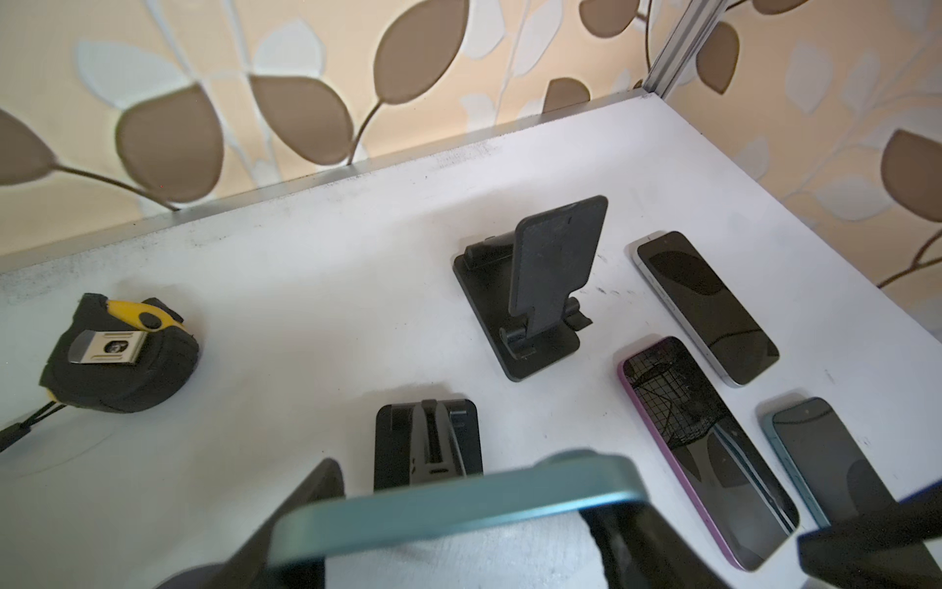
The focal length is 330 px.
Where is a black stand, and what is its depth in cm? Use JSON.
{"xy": [427, 434], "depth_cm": 17.8}
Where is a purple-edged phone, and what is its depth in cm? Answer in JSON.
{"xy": [747, 510], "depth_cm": 23.3}
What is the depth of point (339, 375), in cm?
23.9
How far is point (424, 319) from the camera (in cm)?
27.0
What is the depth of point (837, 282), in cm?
37.3
